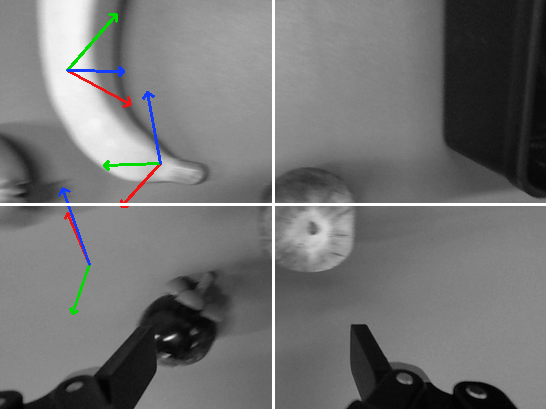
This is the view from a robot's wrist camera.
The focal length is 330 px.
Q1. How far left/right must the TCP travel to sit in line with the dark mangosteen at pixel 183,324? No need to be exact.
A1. left: 6 centimetres

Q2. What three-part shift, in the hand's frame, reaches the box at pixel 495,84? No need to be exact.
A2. right: 12 centimetres, up: 12 centimetres, forward: 1 centimetre

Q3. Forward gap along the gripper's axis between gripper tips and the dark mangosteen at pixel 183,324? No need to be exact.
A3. 8 centimetres

